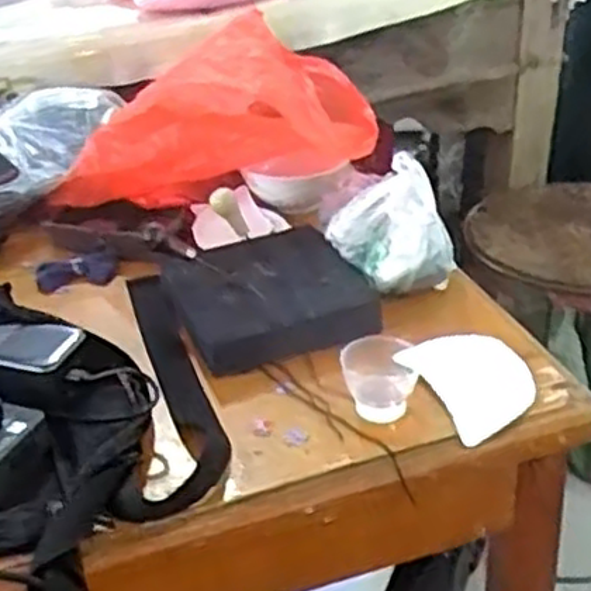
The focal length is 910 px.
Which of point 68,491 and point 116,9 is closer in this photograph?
point 68,491

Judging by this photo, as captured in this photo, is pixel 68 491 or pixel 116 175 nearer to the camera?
pixel 68 491

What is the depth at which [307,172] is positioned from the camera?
0.877 m

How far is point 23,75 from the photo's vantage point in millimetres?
1012

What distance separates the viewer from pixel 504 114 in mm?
1333

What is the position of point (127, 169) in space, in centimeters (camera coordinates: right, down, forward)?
(-16.6, -12.4, 89.0)

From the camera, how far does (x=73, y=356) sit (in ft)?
2.181

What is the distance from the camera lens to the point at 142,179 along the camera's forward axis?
0.889 metres

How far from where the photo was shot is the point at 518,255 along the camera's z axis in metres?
1.118

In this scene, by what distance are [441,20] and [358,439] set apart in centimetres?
75.6

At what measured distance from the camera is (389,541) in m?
0.675

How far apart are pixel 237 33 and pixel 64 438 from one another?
0.424m

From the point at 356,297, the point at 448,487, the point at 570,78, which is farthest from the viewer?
the point at 570,78

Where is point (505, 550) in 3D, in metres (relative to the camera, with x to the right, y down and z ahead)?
(0.168, 0.203, 0.748)

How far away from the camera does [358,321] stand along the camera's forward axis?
73.3 centimetres

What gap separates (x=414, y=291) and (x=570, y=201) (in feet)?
1.766

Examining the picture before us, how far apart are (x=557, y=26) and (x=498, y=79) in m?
0.111

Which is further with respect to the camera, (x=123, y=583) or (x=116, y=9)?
(x=116, y=9)

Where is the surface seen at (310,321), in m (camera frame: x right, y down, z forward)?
(0.012, 0.020, 0.729)

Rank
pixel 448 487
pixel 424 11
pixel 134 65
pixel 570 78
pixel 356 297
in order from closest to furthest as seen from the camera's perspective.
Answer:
1. pixel 448 487
2. pixel 356 297
3. pixel 134 65
4. pixel 424 11
5. pixel 570 78

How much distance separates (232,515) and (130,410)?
0.380 ft

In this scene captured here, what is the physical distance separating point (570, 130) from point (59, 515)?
1275 mm

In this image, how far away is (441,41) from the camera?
1.245m
